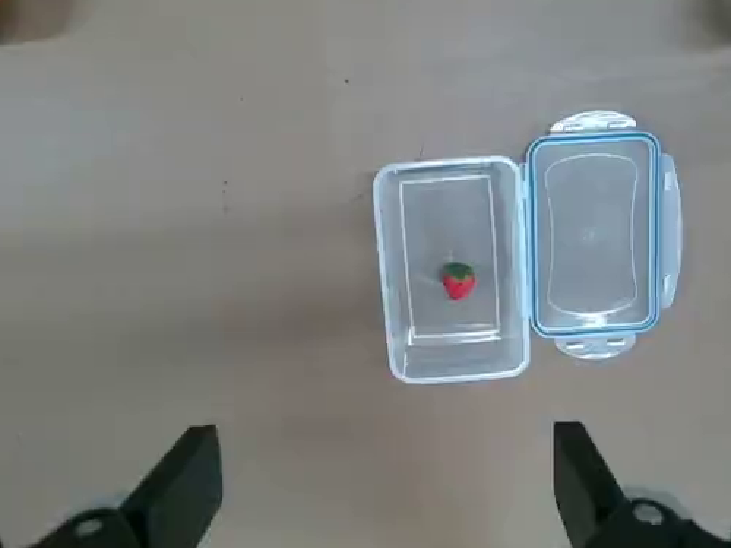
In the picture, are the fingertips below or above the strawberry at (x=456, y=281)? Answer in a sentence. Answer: The fingertips appear below the strawberry at (x=456, y=281) in the picture.
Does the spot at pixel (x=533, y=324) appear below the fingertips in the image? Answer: No.
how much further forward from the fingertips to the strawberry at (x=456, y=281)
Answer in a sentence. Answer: The strawberry at (x=456, y=281) lies ahead of the gripper tips, along the gripper axis, by 389 millimeters.
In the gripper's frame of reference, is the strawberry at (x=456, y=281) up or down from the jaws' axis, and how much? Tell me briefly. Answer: You'd move 41 millimeters down.
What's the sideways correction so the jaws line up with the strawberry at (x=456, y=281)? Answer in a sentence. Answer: The lateral shift required before the jaws line up with the strawberry at (x=456, y=281) is 40 millimeters to the right.
